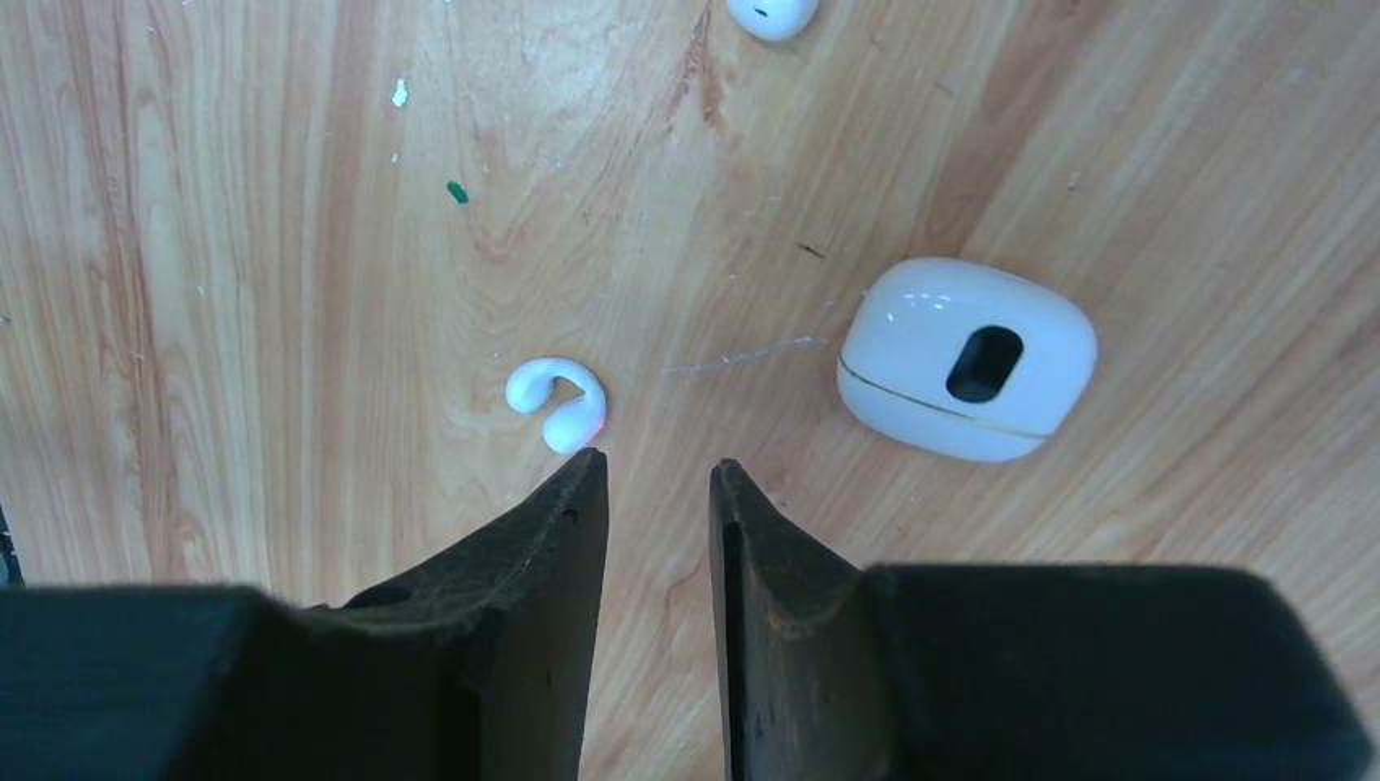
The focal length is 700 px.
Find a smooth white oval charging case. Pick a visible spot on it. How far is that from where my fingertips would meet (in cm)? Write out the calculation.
Where the fingertips would meet: pixel (655, 471), depth ≈ 14.9 cm
Smooth white oval charging case: pixel (970, 345), depth ≈ 14.9 cm
Ahead = object depth - fingertip depth = 14.9 - 14.9 = 0.0 cm
Right of the fingertips ≈ 6.8 cm
Down from the fingertips ≈ -2.7 cm
Straight-line distance = √(ahead² + right² + down²) = √(0.0² + 6.8² + (-2.7)²) = 7.3 cm
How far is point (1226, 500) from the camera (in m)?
0.186
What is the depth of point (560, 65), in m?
0.154
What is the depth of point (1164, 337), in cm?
16.6
